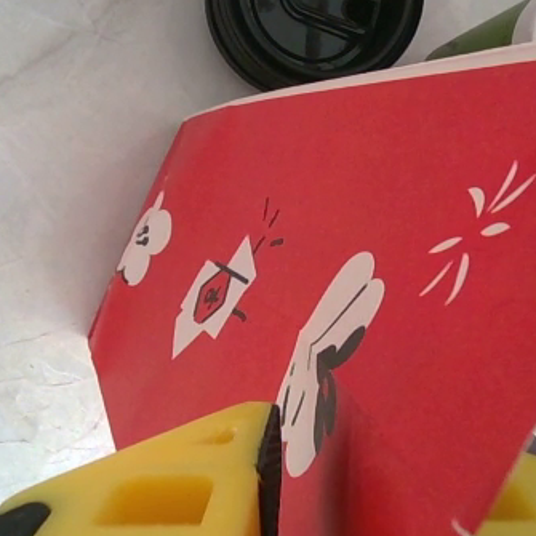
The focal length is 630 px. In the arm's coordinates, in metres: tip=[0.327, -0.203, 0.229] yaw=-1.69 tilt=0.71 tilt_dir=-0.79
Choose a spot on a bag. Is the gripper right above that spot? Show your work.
Bag: at (476, 228)
Spot straight below the gripper: (311, 435)
Gap right in the image ~ 0.011 m
Gap up in the image ~ 0.029 m
Image right, in the arm's axes = (cos(yaw), sin(yaw)) = (cos(-1.69), sin(-1.69)) = (-0.119, -0.993)
Image up, in the arm's axes = (-sin(yaw), cos(yaw)) = (0.993, -0.119)
Move = gap right * image right + gap up * image up = 0.011 * (-0.119, -0.993) + 0.029 * (0.993, -0.119) = (0.027, -0.014) m
Goal = tip + move = (0.327, -0.203) + (0.027, -0.014) = (0.354, -0.217) m
Distance to move = sqrt(0.027**2 + (-0.014)**2) = 0.030 m
Lined up (within 0.02 m)? 0.030 >= 0.02, so no
